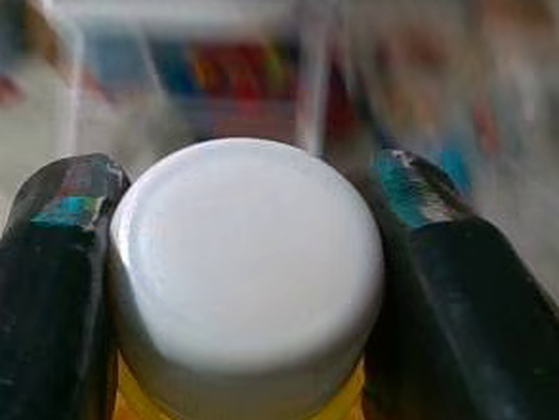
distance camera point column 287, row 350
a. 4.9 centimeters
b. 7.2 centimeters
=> b. 7.2 centimeters
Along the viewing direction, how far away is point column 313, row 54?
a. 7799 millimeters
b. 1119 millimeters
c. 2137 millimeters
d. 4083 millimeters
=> b. 1119 millimeters
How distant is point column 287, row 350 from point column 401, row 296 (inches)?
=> 0.4 inches
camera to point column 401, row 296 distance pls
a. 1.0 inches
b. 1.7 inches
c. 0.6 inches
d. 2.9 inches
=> d. 2.9 inches
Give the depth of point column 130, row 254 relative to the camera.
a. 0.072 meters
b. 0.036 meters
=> a. 0.072 meters
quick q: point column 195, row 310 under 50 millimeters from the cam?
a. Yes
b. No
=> b. No
